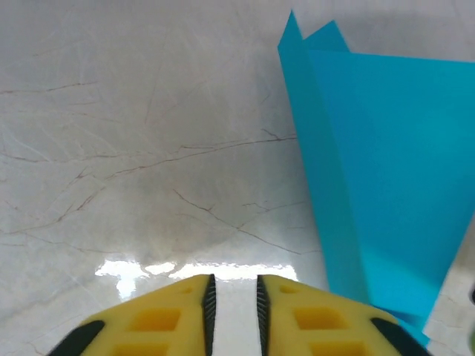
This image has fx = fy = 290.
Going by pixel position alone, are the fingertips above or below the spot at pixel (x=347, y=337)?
above

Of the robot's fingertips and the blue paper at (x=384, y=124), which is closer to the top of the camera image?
the blue paper at (x=384, y=124)

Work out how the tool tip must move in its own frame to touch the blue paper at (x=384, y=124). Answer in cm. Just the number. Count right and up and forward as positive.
+5.7, +4.3, +4.0

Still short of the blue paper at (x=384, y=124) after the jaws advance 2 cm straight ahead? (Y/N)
Y

